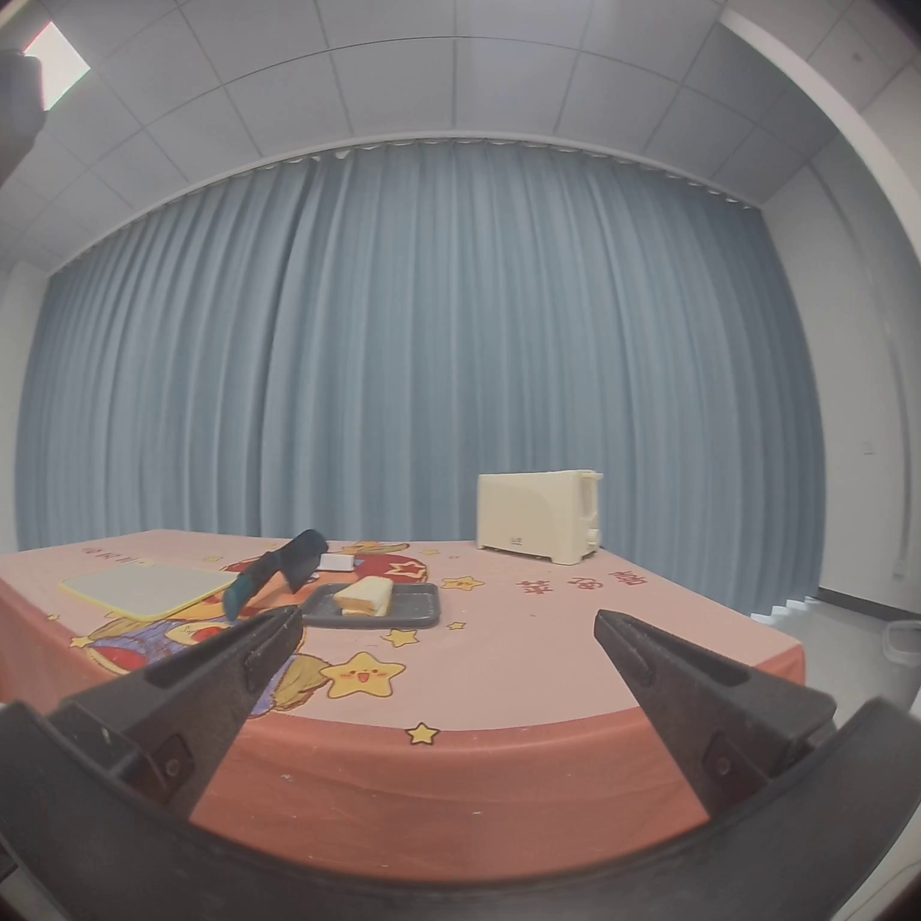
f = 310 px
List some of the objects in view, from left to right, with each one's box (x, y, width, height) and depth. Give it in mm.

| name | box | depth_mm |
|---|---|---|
| blue curtain | [17, 142, 807, 470] | 1272 |
| dark gray tray | [300, 583, 141, 47] | 350 |
| bread slice | [333, 576, 60, 40] | 315 |
| cream toaster | [476, 470, 126, 95] | 520 |

